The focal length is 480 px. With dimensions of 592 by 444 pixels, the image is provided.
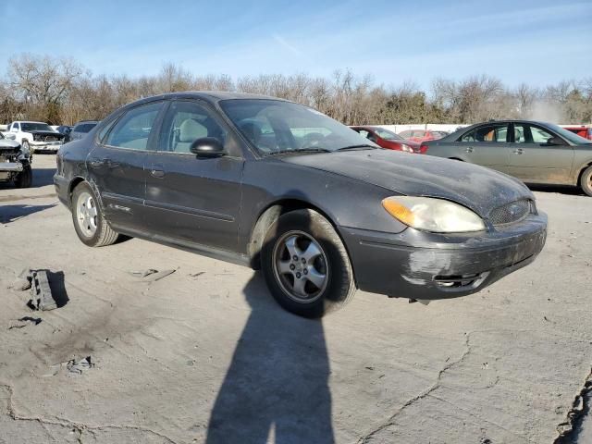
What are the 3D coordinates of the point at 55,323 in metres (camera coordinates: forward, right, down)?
(3.26, -1.63, 0.68)

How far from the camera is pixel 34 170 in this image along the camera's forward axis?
49.7 feet

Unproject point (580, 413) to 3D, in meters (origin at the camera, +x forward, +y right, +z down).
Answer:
(2.22, 1.31, 0.88)

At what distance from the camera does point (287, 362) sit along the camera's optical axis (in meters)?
2.70

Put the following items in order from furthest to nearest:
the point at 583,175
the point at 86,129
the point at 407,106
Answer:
the point at 407,106, the point at 86,129, the point at 583,175

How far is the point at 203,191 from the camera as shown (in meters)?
3.74

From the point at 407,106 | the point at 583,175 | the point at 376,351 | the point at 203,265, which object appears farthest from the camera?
the point at 407,106

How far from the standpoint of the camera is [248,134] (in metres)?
3.70

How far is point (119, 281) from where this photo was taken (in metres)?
4.09

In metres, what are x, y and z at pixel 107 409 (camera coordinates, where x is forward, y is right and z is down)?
(2.28, -0.89, 0.88)

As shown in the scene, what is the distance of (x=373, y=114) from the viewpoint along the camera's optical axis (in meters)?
45.7

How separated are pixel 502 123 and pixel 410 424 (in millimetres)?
8892

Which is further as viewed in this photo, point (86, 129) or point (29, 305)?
point (86, 129)

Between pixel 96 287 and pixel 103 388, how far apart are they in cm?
167

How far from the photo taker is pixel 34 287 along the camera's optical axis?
3.76 metres

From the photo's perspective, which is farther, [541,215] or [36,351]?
[541,215]

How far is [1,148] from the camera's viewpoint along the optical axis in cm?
979

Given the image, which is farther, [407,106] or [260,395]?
[407,106]

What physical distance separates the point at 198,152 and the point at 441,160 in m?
1.91

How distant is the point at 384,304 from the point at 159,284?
6.07 ft

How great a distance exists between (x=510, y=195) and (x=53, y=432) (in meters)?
3.04

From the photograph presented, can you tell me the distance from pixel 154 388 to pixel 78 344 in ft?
2.55

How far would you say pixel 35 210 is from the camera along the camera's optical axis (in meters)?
7.52
